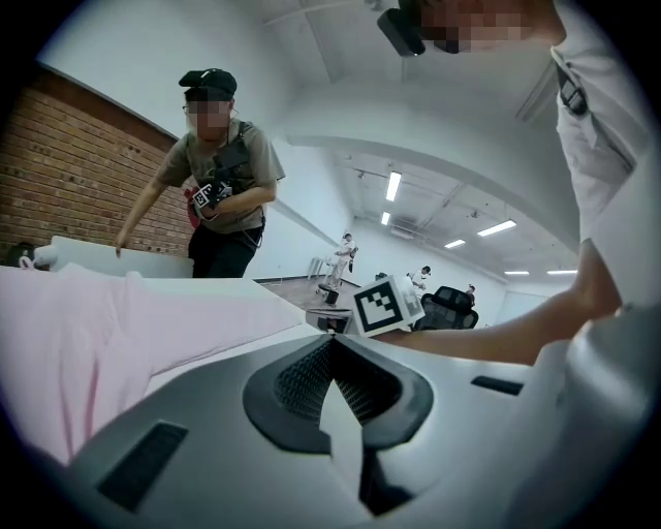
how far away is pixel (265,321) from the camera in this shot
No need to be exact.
34 cm
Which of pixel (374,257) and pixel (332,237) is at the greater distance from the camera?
Pixel (374,257)
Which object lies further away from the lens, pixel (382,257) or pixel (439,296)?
Pixel (382,257)
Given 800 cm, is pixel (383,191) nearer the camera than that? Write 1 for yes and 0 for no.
1
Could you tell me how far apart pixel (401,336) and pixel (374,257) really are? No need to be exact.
582 cm
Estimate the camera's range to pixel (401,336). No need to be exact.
18 cm
